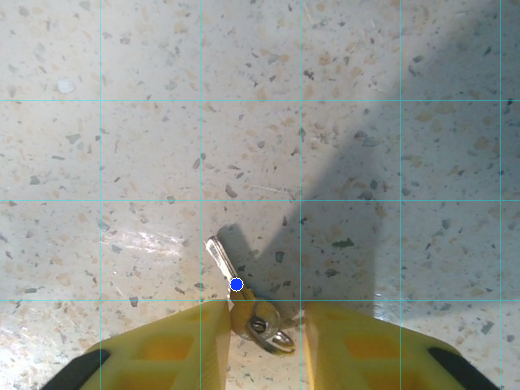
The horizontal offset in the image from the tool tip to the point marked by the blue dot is 9 millimeters to the left.
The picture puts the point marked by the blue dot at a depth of 92 millimeters.
